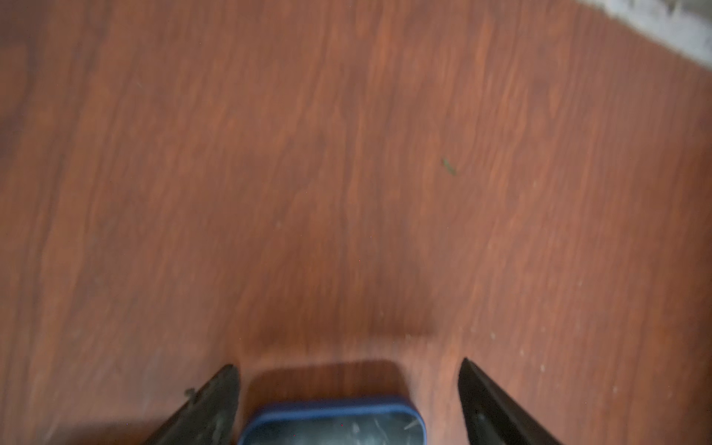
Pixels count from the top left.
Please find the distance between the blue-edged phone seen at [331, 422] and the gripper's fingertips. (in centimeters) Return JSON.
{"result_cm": 2.1}

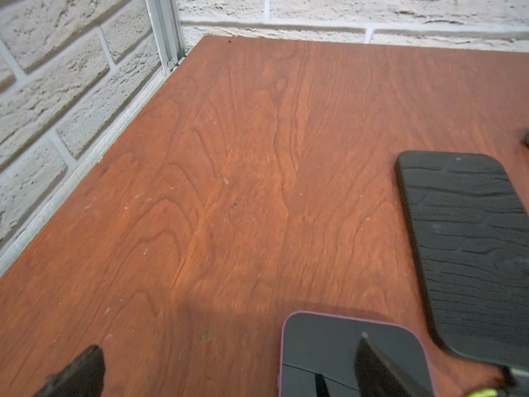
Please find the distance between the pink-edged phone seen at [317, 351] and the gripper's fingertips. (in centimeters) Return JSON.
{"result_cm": 6.5}

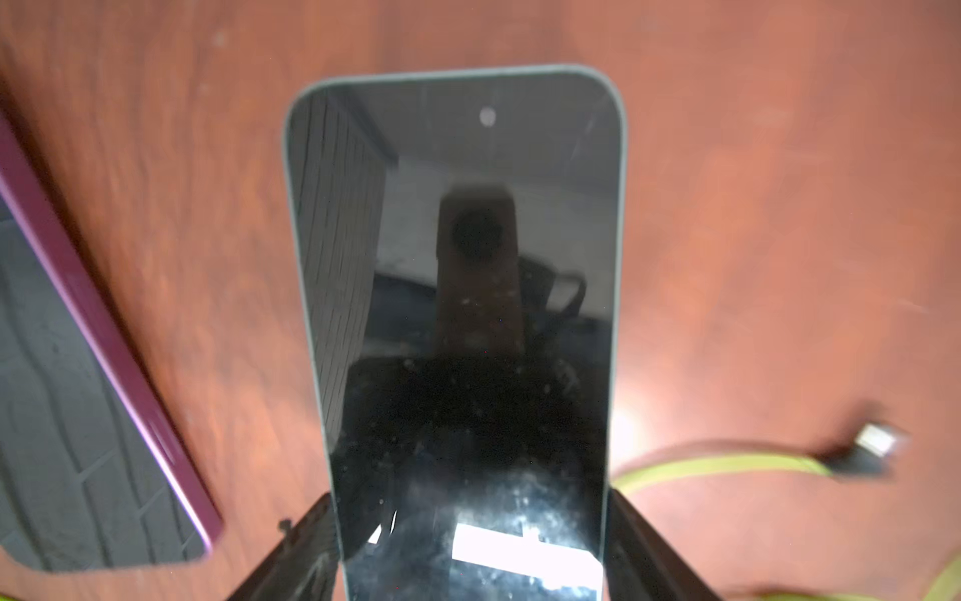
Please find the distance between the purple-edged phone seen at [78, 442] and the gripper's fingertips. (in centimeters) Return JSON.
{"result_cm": 12.9}

